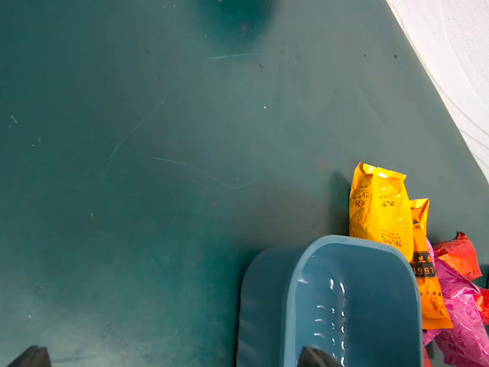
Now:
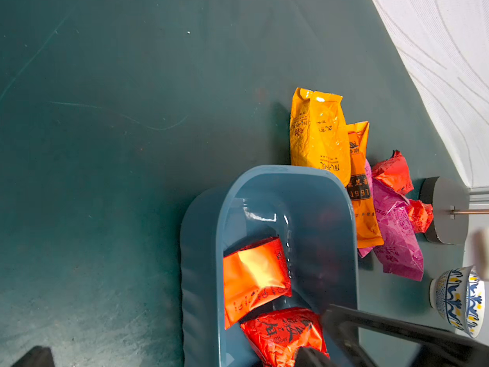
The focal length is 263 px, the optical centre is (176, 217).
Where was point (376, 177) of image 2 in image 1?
[438, 257]
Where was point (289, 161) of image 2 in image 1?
[348, 229]
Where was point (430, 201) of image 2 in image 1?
out of view
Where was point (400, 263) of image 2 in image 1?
[466, 356]
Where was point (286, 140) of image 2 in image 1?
[345, 209]
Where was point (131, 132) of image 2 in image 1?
[208, 188]
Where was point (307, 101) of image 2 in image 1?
[369, 176]
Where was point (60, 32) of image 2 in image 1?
[165, 103]
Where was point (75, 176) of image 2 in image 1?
[160, 221]
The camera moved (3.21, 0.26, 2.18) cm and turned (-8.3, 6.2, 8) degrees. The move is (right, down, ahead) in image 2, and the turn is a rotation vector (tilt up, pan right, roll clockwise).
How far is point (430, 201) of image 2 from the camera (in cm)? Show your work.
Same point in image 1: out of view, so can't triangulate
Depth: about 46.0 cm
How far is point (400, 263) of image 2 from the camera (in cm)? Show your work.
Same point in image 1: (466, 356)
Lens distortion: small, but non-square pixels can throw off triangulation
Depth: about 34.3 cm
